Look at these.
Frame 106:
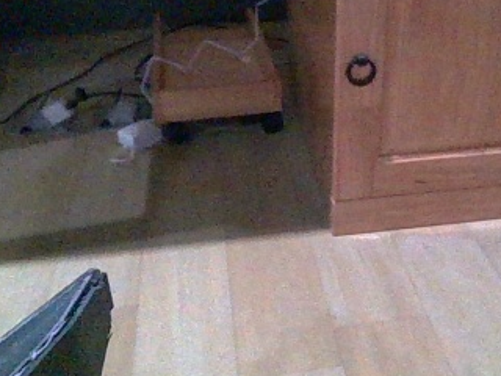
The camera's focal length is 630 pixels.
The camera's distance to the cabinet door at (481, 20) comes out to 82.3 cm.
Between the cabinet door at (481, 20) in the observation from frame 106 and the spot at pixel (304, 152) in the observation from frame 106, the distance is 44.1 cm.
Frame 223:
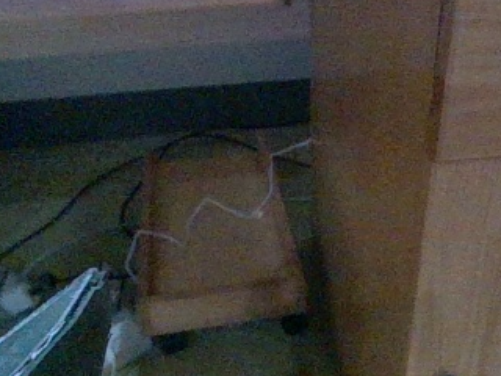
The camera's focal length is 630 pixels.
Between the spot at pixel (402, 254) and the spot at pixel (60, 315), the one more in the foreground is the spot at pixel (60, 315).
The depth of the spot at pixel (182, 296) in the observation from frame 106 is 89.3 cm.
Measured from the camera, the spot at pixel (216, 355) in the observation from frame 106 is 80.5 cm away.
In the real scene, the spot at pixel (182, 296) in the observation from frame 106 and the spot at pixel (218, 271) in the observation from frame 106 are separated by 6.7 cm, point to point.
